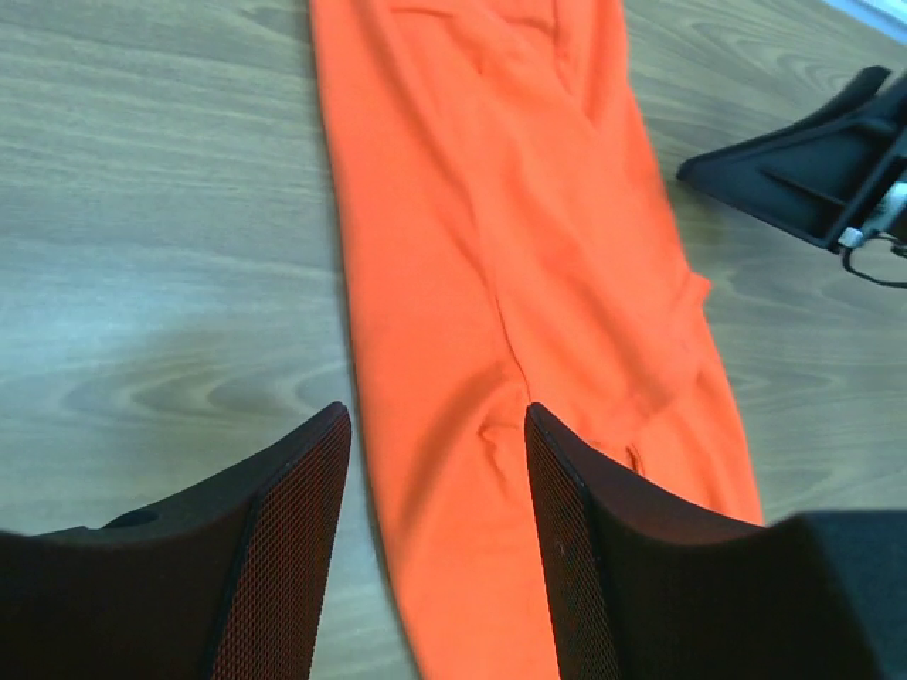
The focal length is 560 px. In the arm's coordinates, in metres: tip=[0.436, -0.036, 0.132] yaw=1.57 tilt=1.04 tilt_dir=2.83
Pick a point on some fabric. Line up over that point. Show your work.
Fabric: pixel (517, 269)
Spot straight below the gripper: (328, 400)
Error right in the image: about 0.095 m
Error up in the image: about 0.066 m
Image right, in the arm's axes = (cos(yaw), sin(yaw)) = (cos(1.57), sin(1.57)) = (0.001, 1.000)
Image up, in the arm's axes = (-sin(yaw), cos(yaw)) = (-1.000, 0.001)
Move = error right * image right + error up * image up = 0.095 * (0.001, 1.000) + 0.066 * (-1.000, 0.001) = (-0.066, 0.095) m
New position = tip + move = (0.436, -0.036) + (-0.066, 0.095) = (0.370, 0.059) m
Length of the move = sqrt((-0.066)^2 + 0.095^2) = 0.116 m
Lined up already (within 0.02 m)? 0.116 >= 0.02, so no
